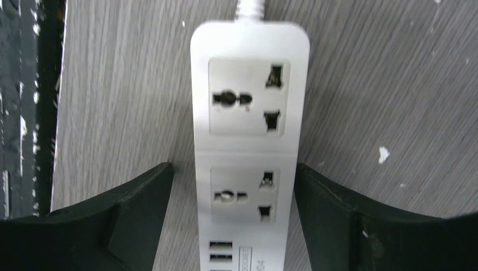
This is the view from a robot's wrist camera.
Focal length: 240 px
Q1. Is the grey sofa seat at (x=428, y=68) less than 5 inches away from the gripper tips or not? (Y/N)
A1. This image doesn't seem to have a grey sofa seat in it.

